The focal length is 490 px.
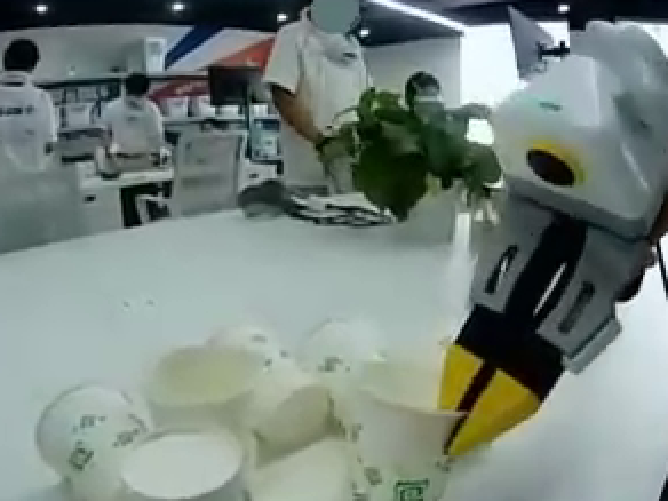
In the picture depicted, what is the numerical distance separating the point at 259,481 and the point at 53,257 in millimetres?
833

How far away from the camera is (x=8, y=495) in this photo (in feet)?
0.784

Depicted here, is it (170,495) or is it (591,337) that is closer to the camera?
(170,495)

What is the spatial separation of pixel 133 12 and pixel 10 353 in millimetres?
5590

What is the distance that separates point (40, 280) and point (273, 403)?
0.648 m

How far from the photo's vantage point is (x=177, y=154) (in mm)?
2374

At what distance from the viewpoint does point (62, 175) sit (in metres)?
1.080

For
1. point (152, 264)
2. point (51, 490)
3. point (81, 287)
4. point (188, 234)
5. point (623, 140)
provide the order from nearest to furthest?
point (623, 140), point (51, 490), point (81, 287), point (152, 264), point (188, 234)

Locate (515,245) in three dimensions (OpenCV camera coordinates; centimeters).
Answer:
(9.0, -0.4, 22.7)

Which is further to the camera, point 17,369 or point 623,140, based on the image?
point 17,369

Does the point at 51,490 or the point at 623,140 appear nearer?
the point at 623,140

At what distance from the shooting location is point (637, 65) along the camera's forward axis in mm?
150

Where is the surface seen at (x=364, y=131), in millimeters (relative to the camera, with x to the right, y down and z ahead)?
(61, -229, 909)

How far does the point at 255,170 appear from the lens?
3.532m

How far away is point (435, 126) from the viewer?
0.879 meters

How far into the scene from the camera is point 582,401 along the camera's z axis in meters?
0.377

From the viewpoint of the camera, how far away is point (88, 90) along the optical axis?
462.3cm

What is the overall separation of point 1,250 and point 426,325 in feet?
3.177

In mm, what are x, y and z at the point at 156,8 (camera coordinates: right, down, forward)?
(-1988, -2927, 4921)

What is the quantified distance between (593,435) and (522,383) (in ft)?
0.645

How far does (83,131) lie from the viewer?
457.4 cm

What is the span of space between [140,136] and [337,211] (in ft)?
10.419

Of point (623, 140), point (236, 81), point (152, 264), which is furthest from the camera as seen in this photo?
point (236, 81)
